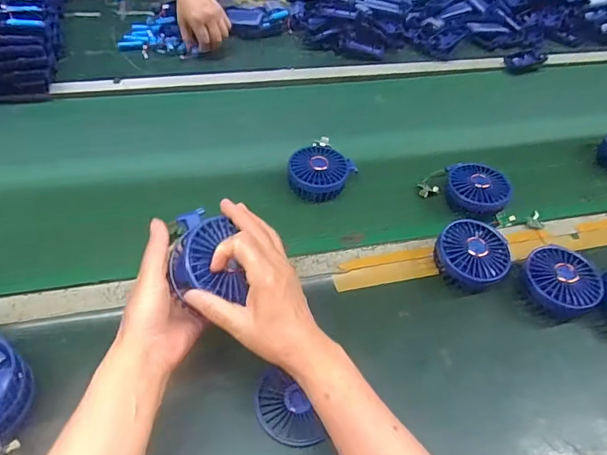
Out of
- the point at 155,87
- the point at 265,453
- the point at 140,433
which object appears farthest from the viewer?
the point at 155,87

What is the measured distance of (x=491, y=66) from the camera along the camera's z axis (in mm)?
958

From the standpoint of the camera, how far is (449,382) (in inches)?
20.41

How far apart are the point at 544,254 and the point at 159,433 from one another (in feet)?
1.576

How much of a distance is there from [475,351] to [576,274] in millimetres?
154

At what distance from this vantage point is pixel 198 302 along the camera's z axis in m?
0.403

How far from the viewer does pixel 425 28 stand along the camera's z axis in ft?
3.250

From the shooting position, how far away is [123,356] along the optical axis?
0.375m

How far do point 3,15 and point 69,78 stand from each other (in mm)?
139

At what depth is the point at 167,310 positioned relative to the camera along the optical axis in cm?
41.4

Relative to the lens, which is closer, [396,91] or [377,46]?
[396,91]

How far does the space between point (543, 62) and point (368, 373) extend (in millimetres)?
759

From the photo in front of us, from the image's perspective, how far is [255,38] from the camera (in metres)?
0.944

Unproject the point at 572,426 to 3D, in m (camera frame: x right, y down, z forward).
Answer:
(0.279, 0.206, 0.501)

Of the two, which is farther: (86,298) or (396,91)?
(396,91)

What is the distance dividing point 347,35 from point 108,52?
464 millimetres

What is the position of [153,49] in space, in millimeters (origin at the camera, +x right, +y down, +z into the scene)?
(-290, -344, 879)

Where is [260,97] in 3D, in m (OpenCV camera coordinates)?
(-0.073, -0.221, 0.780)

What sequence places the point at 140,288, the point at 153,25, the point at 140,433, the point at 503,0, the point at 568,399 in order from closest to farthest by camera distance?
the point at 140,433 < the point at 140,288 < the point at 568,399 < the point at 153,25 < the point at 503,0

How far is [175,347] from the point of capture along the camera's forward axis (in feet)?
1.342

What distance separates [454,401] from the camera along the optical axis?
511 mm

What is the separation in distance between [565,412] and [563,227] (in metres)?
0.265
